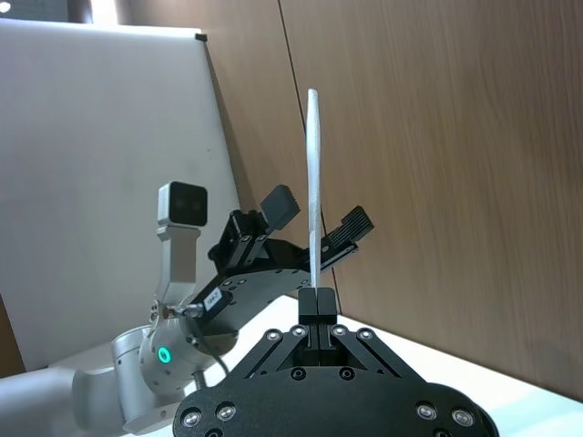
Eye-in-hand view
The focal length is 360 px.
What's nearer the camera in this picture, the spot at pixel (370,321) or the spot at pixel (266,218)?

From the camera's viewpoint, the closer of the spot at pixel (370,321) and the spot at pixel (266,218) is the spot at pixel (266,218).

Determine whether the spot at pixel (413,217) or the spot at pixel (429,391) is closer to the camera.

Between the spot at pixel (429,391) and the spot at pixel (413,217), the nearer to the camera turns out to be the spot at pixel (429,391).

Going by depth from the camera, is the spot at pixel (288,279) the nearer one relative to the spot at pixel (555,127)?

Yep

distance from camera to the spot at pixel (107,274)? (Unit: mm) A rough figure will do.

The estimated depth of the spot at pixel (107,274) from the camera is 800mm.

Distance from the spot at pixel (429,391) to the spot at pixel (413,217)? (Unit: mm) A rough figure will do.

A straight line from the spot at pixel (413,217) to the spot at pixel (429,391) would be 399mm long.

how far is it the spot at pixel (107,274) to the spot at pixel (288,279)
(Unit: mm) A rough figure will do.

The direct distance between the spot at pixel (107,274) and the spot at pixel (288,279) works out to 686mm.

